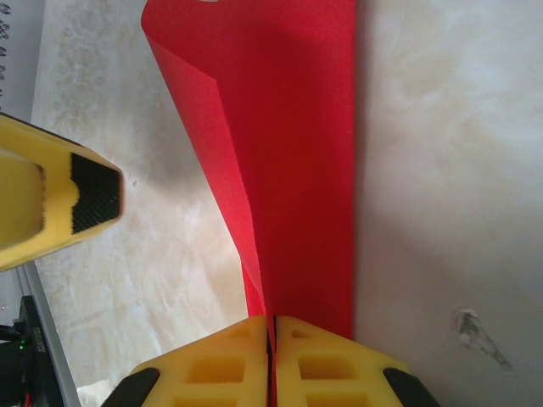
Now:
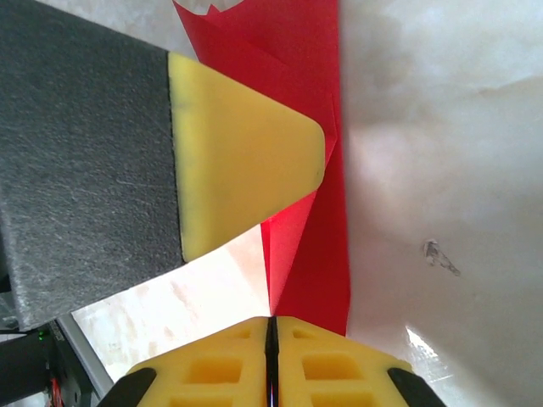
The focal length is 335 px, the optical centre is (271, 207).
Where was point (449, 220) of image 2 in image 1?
[498, 288]
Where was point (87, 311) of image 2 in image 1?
[69, 325]
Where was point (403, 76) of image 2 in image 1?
[444, 85]
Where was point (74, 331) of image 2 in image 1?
[55, 343]
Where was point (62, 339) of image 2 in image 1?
[43, 351]
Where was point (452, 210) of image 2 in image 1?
[504, 274]
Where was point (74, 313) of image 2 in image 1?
[57, 324]
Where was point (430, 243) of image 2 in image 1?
[467, 316]
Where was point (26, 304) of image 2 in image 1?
out of view
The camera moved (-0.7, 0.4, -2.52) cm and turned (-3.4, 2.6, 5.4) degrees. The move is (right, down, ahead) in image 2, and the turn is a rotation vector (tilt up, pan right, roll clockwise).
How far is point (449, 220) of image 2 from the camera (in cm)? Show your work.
Match in image 1: (498, 288)
Lens distortion: small
Corrected for the turn = (498, 288) rotated by (3.4, -2.6, -5.4) degrees = (480, 245)
Parallax in x = 480 - 449 = 31 px
Pixels from centre = 480 - 271 = 209 px
Depth = (focal length · move right - pixels from centre · move ahead) / parallax = (335 · (-0.7) - 209 · (-2.52)) / 31 = (-234.5 - (-526.68)) / 31 = 292.18 / 31 = 9.4 cm
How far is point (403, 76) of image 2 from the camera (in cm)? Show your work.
Match in image 1: (444, 85)
Lens distortion: small
Corrected for the turn = (444, 85) rotated by (3.4, -2.6, -5.4) degrees = (416, 50)
Parallax in y = 50 - 76 = -26 px
Pixels from centre = 50 - 207 = -157 px
Depth = (focal length · move down - pixels from centre · move ahead) / parallax = (335 · 0.4 - (-157) · (-2.52)) / (-26) = (134 - 395.64) / (-26) = -261.64 / (-26) = 10.1 cm
